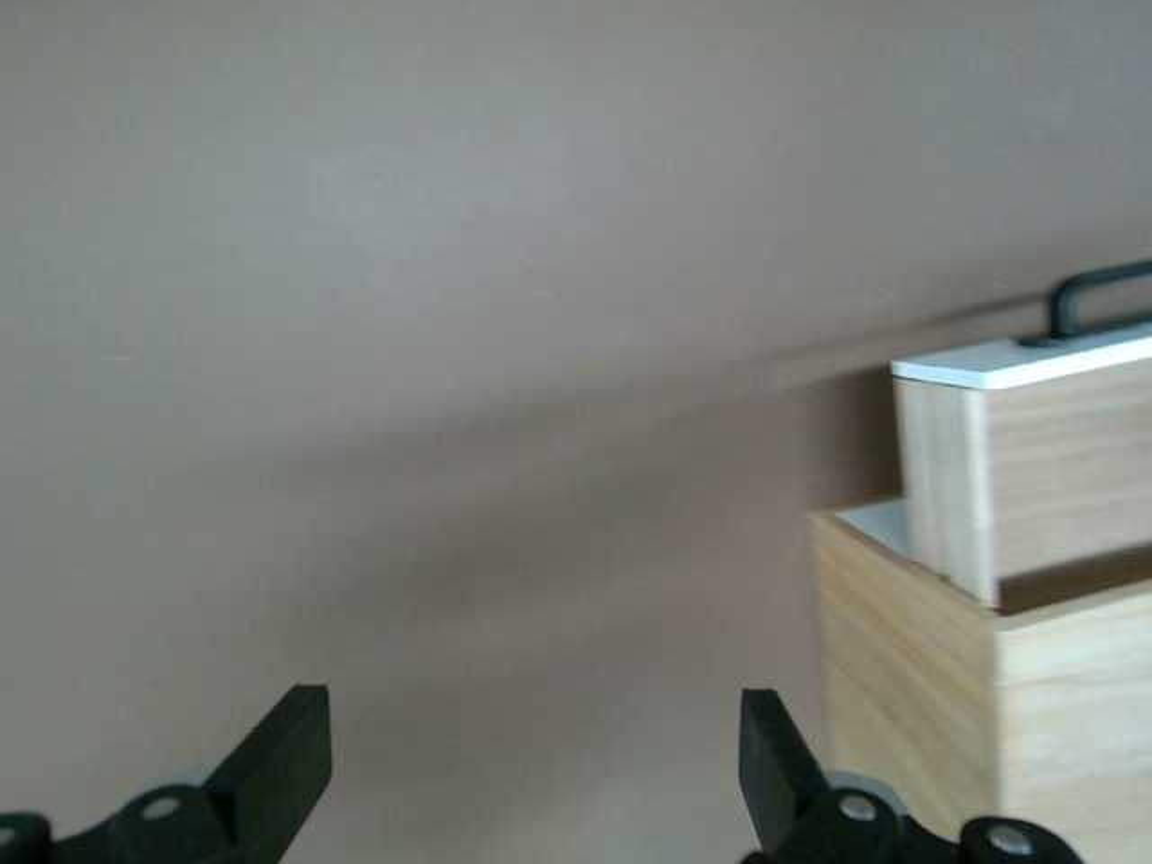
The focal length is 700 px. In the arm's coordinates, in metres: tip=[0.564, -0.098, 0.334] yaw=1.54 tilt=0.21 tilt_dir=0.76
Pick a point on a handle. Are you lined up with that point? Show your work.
Handle: pixel (1062, 301)
Going straight down, the gripper lands at: (492, 417)
Error right in the image ~ 0.341 m
Error up in the image ~ 0.077 m
Image right, in the arm's axes = (cos(yaw), sin(yaw)) = (cos(1.54), sin(1.54)) = (0.031, 1.000)
Image up, in the arm's axes = (-sin(yaw), cos(yaw)) = (-1.000, 0.031)
Move = error right * image right + error up * image up = 0.341 * (0.031, 1.000) + 0.077 * (-1.000, 0.031) = (-0.066, 0.343) m
Goal = tip + move = (0.564, -0.098) + (-0.066, 0.343) = (0.498, 0.245) m
Length of the move = sqrt((-0.066)**2 + 0.343**2) = 0.349 m
Lined up (within 0.02 m)? 0.349 >= 0.02, so no
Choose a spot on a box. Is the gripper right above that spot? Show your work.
Box: pixel (1010, 710)
Going straight down, the gripper lands at: (492, 417)
Error right in the image ~ 0.257 m
Error up in the image ~ -0.130 m
Image right, in the arm's axes = (cos(yaw), sin(yaw)) = (cos(1.54), sin(1.54)) = (0.031, 1.000)
Image up, in the arm's axes = (-sin(yaw), cos(yaw)) = (-1.000, 0.031)
Move = error right * image right + error up * image up = 0.257 * (0.031, 1.000) + (-0.130) * (-1.000, 0.031) = (0.138, 0.253) m
Goal = tip + move = (0.564, -0.098) + (0.138, 0.253) = (0.702, 0.155) m
Length of the move = sqrt(0.138**2 + 0.253**2) = 0.288 m
Lined up (within 0.02 m)? 0.288 >= 0.02, so no
